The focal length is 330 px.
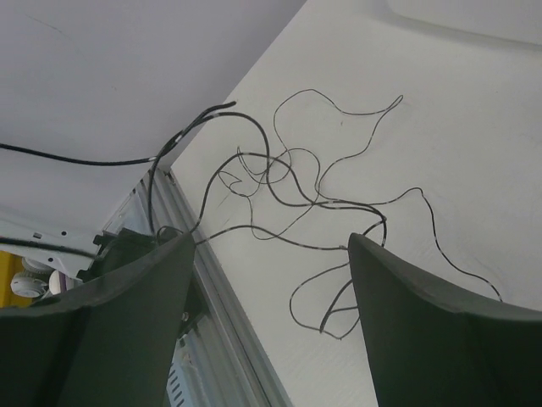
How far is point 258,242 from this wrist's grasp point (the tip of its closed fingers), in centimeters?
32.0

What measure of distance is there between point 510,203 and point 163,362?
1.057 ft

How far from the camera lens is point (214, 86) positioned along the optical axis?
709 millimetres

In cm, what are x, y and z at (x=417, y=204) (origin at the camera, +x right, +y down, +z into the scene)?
(15.6, -0.3, 35.1)

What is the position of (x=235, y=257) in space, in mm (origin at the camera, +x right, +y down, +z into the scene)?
(-54, 72, 484)

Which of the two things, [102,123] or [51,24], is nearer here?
[51,24]

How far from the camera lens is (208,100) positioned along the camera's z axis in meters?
0.722

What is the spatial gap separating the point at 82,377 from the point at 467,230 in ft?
1.095

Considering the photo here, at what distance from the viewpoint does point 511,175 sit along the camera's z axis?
0.308m

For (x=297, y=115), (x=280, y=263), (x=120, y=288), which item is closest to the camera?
(x=120, y=288)

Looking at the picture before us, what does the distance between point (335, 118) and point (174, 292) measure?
1.322 ft

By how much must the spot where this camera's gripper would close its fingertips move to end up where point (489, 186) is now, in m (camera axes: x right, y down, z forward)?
(0.211, -0.038, 0.166)

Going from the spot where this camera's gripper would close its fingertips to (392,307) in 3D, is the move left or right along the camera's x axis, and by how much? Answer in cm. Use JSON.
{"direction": "right", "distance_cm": 3.7}

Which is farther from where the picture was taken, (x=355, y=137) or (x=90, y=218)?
(x=90, y=218)

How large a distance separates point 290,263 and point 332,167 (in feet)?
0.452

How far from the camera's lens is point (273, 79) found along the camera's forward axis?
597 millimetres

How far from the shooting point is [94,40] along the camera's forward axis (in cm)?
56.7

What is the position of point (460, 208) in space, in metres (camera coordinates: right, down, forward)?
(0.186, 0.000, 0.324)

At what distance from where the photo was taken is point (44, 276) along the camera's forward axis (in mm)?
1066

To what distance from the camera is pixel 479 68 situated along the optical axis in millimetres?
368

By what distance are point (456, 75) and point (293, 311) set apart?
33.7 cm

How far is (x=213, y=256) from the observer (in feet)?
1.681

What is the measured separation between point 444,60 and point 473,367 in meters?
0.436

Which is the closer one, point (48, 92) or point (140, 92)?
point (48, 92)

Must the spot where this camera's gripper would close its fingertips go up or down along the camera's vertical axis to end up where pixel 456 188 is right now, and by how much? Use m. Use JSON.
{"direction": "up", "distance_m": 0.037}

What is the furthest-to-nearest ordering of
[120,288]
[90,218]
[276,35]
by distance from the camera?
[90,218], [276,35], [120,288]

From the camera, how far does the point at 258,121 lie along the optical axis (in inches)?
22.66
